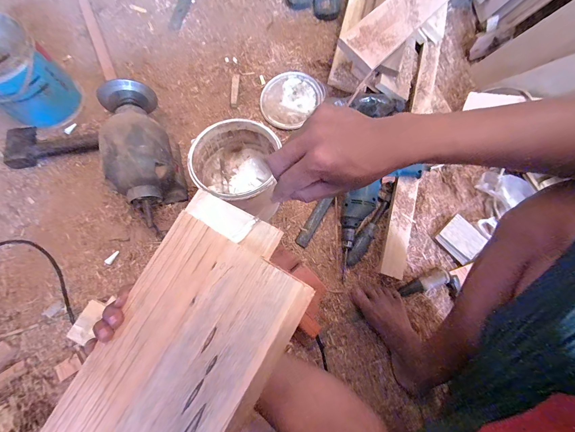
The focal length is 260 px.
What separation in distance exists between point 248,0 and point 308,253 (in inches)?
35.47

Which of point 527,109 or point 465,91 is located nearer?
point 527,109

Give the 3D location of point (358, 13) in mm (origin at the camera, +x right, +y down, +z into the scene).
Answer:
(221, -636, 824)

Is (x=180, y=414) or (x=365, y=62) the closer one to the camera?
(x=180, y=414)

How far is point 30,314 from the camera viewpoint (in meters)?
0.61

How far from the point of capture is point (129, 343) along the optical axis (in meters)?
0.30

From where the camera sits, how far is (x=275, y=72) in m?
0.81

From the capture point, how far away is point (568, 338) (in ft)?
0.89

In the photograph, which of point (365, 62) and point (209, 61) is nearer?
point (365, 62)

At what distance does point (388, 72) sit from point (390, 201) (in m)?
0.35

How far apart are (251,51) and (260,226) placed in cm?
76.8

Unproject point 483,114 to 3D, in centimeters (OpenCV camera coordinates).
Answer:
(19.4, -10.0, 26.0)

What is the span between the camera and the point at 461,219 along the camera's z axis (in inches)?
25.02

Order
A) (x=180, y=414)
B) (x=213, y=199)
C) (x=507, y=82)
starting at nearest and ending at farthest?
1. (x=180, y=414)
2. (x=213, y=199)
3. (x=507, y=82)

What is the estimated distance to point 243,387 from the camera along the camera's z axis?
0.23 meters

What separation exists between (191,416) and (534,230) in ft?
1.28

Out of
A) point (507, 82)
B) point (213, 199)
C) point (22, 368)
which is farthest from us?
point (507, 82)

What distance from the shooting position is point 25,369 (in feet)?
1.86

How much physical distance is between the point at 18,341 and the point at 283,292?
2.373ft

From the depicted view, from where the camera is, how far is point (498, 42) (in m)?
0.81

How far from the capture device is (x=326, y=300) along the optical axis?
609 mm

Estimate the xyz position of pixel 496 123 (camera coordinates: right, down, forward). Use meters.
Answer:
(0.206, -0.091, 0.259)

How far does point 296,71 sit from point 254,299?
0.75m
